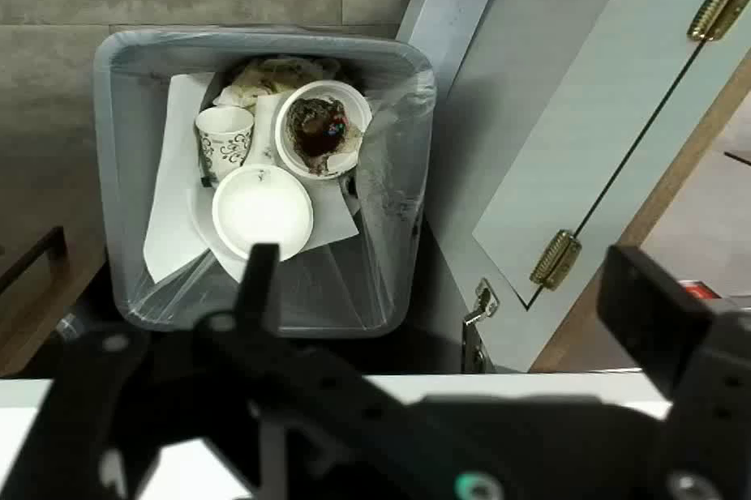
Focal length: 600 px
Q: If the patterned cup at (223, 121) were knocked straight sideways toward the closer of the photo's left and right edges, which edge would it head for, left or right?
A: left
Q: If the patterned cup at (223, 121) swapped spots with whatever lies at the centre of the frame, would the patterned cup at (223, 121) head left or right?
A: right
